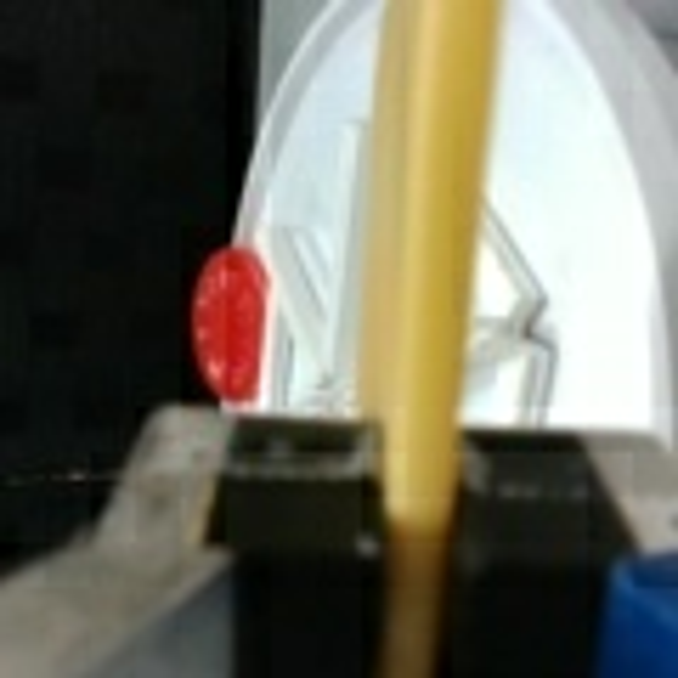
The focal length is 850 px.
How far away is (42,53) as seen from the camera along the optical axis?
609 millimetres

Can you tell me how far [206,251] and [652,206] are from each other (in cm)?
55.8

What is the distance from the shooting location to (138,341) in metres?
0.70

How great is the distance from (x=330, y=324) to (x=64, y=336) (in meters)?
0.46

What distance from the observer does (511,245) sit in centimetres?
21.2

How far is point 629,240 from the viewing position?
0.18 m

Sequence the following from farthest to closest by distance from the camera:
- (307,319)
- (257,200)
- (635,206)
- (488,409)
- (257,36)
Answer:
(257,36) → (257,200) → (307,319) → (488,409) → (635,206)

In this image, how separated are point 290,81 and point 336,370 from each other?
0.12 meters

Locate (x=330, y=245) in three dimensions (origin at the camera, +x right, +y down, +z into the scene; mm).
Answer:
(-13, -44, 314)

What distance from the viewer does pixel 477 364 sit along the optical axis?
0.21 m

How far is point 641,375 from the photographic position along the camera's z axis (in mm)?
174

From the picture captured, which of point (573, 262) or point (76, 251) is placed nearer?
point (573, 262)

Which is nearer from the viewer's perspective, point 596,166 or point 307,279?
point 596,166

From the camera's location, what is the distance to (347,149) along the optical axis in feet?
0.82

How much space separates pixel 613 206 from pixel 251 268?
0.21 m

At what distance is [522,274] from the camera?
206mm

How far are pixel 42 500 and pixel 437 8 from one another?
733 millimetres

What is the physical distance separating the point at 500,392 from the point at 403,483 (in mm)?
154

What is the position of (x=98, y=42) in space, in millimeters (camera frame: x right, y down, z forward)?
(-191, -231, 620)

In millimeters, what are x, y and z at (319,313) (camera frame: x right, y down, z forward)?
(-17, -18, 298)

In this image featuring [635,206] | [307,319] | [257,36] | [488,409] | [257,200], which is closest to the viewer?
[635,206]

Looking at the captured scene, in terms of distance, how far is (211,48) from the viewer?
0.65 m

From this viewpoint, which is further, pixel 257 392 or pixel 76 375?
pixel 76 375
